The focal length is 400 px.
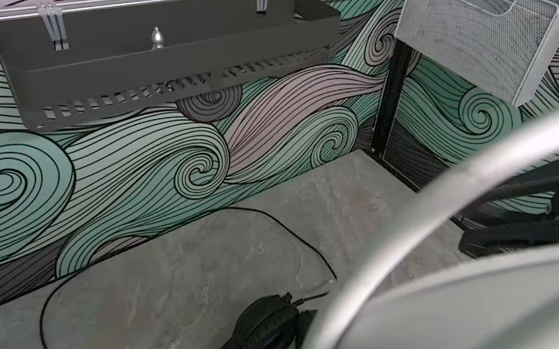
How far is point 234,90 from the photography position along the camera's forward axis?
0.725 meters

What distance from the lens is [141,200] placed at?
2.391 feet

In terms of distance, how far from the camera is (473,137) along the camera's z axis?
82.5 cm

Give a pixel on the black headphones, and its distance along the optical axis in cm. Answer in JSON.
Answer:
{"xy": [263, 340], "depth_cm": 52.7}

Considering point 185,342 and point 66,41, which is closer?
point 66,41

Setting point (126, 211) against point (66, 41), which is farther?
point (126, 211)

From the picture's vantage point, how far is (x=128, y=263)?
70.9 centimetres

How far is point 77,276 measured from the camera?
0.683m

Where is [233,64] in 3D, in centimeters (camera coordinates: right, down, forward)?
(-5.5, -12.3, 49.2)

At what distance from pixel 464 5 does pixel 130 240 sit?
701 mm

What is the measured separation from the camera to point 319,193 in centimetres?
87.4

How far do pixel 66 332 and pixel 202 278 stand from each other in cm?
21.0

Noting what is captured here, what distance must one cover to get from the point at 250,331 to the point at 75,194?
35.0cm

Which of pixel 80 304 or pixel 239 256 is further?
pixel 239 256

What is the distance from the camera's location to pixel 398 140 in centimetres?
99.8

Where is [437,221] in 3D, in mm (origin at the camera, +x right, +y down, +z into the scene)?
(27, 8, 67)

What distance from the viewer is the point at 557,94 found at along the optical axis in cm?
67.2

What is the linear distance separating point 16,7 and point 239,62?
0.255 m
